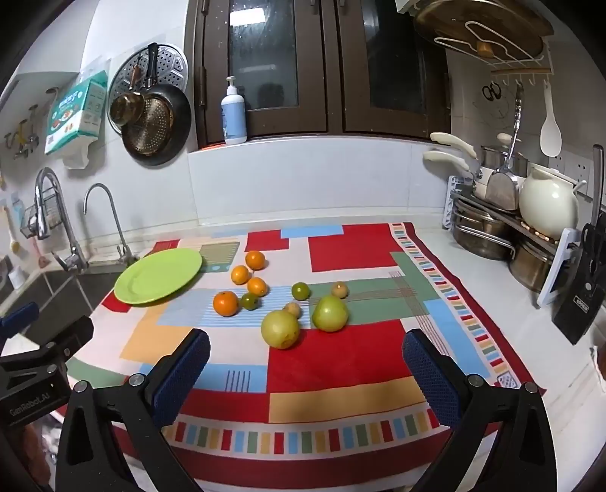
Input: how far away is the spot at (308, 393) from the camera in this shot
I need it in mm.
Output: 225
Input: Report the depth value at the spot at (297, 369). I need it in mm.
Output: 254
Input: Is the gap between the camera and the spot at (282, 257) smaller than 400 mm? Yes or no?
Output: no
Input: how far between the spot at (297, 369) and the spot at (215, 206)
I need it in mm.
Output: 477
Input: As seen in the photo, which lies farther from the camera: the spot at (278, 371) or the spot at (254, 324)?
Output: spot at (254, 324)
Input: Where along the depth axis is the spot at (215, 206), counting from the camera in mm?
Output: 573
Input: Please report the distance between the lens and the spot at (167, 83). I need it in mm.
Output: 379
